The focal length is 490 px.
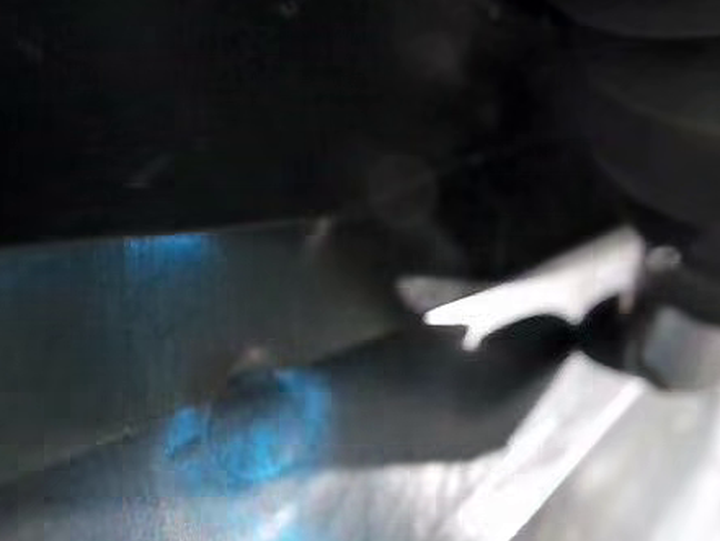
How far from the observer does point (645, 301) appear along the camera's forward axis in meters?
0.076

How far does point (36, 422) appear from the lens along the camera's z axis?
73mm

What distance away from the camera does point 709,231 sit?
0.064 metres

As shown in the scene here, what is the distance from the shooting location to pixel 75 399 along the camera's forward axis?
7.5 cm

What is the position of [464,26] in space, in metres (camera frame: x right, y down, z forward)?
(0.017, -0.038, 0.083)

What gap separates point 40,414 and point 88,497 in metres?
0.014

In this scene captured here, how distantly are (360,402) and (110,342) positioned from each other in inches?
1.61

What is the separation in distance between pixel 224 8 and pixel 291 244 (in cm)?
3.4

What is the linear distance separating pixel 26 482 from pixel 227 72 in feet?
0.212

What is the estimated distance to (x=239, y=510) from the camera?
0.248 feet

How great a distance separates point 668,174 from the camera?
64 mm

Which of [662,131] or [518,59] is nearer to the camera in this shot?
[662,131]

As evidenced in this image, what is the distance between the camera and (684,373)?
79 millimetres

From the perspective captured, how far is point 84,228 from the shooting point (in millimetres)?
73

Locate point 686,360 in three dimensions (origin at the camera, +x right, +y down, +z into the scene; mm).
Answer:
(54, 15, 77)

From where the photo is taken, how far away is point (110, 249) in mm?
75

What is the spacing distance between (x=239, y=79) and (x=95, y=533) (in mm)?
69

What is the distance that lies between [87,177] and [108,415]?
0.035 meters

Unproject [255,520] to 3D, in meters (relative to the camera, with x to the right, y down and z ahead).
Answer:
(-0.017, 0.040, 0.076)

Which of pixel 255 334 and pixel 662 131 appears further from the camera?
pixel 255 334
